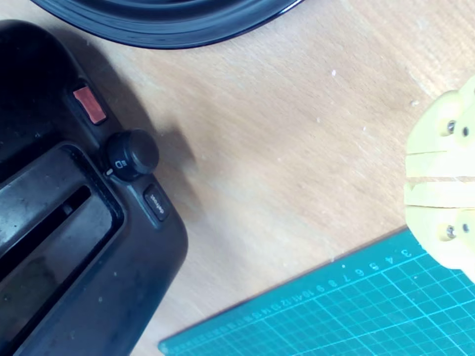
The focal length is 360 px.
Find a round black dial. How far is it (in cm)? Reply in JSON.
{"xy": [129, 154], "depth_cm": 25.6}
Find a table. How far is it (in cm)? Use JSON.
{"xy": [282, 148], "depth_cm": 28.4}
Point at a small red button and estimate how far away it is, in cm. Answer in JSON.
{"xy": [89, 105], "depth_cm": 25.9}
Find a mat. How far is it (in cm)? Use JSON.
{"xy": [342, 317], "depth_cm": 35.8}
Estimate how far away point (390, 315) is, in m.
0.333
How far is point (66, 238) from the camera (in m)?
0.225
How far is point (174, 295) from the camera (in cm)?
45.5
